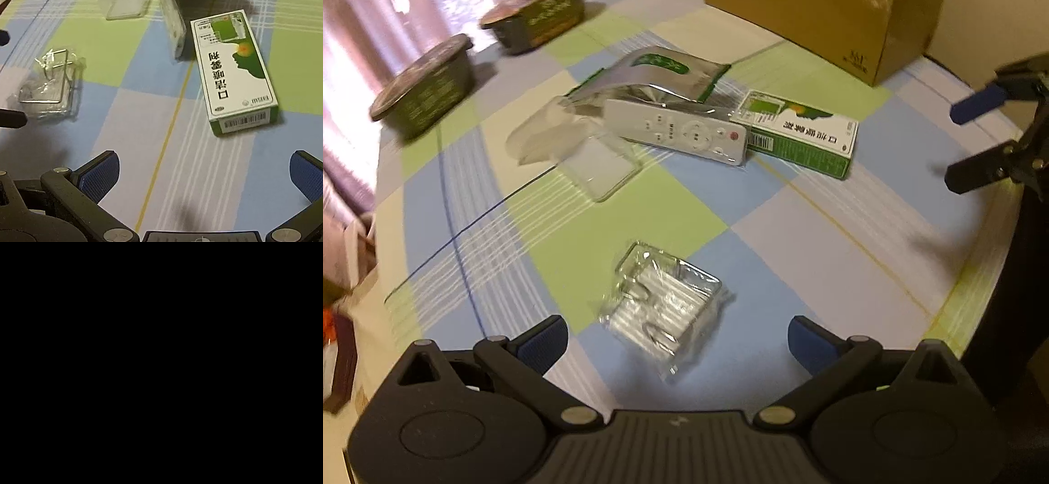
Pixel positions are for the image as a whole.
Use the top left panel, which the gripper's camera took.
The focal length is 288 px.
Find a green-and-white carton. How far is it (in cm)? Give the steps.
Location: (235, 69)
Edge pixels: (201, 79), (264, 64)
Size in the image = sqrt((264 - 201)^2 + (79 - 64)^2) = 65 px
True size: about 5.5 cm
Distance from the camera = focal length * true size / size in the image = 288 * 5.5 / 65 = 24.4 cm
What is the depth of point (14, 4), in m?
0.437
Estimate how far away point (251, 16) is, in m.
0.312
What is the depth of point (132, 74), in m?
0.297
